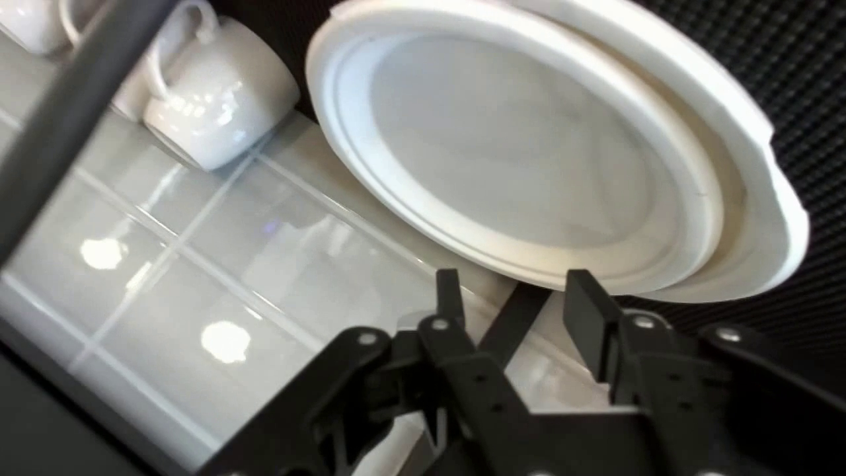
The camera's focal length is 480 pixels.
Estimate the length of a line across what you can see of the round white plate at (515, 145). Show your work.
True span ≈ 20.9 cm
Opposite edges: (312, 41), (716, 243)
Apparent span = sqrt((716 - 312)^2 + (243 - 41)^2) = 452 px
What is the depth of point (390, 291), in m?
0.403
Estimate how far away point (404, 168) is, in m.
0.333
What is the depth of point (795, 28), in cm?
13.0
